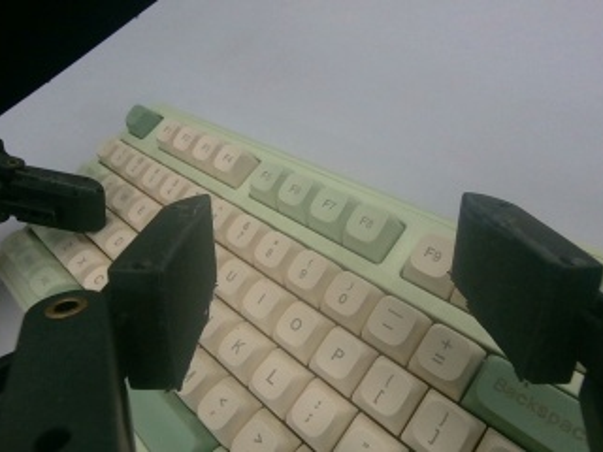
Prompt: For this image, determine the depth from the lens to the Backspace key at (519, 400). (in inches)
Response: 4.3 inches

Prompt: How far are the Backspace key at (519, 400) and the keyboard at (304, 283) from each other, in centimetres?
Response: 7.7 centimetres

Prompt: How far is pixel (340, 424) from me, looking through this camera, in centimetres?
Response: 12.4 centimetres

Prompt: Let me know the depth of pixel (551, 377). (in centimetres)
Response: 7.5 centimetres

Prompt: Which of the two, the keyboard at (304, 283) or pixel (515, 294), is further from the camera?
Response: the keyboard at (304, 283)

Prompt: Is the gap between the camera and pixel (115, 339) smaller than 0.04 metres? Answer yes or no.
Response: no

